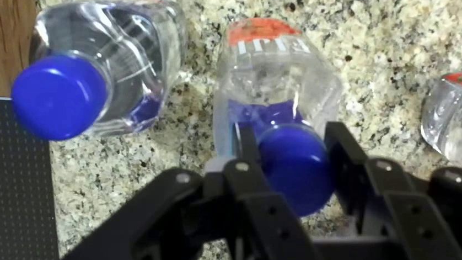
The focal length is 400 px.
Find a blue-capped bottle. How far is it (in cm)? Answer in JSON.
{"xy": [92, 85], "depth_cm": 14.8}
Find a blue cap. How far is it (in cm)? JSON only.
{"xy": [58, 90], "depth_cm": 14.1}
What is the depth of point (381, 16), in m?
0.305
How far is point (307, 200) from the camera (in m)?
0.147
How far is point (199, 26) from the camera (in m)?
0.311
